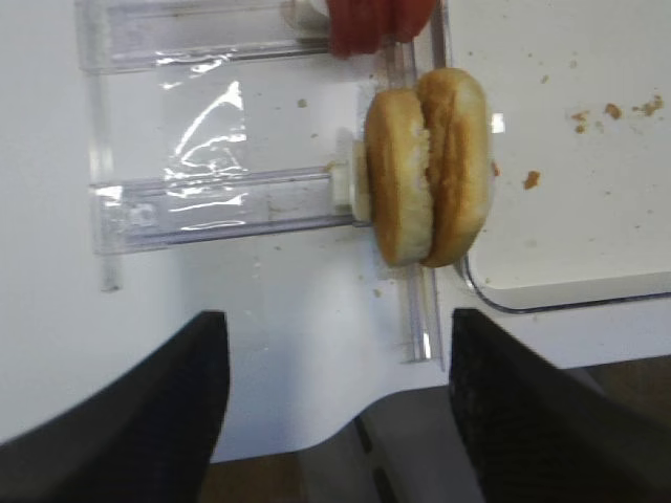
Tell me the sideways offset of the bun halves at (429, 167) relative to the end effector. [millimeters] 40 right
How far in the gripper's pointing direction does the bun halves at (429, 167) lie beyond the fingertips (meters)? 0.114
